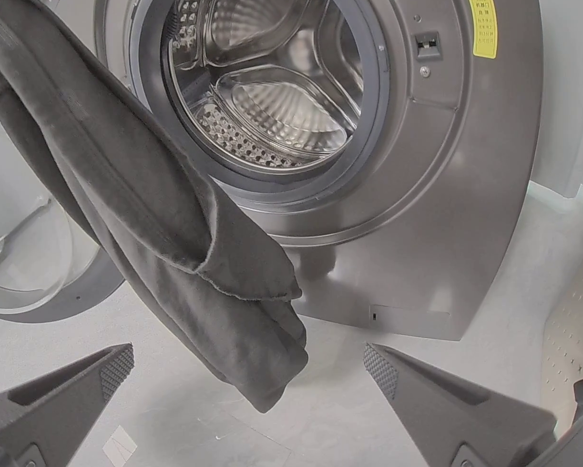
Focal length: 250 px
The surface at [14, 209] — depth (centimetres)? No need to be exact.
23cm
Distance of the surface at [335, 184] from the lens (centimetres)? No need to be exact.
28cm
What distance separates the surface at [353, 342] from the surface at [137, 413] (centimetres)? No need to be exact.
50cm
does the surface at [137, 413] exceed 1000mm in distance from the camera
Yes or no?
no
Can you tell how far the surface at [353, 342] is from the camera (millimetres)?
475mm
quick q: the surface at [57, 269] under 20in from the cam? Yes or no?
yes
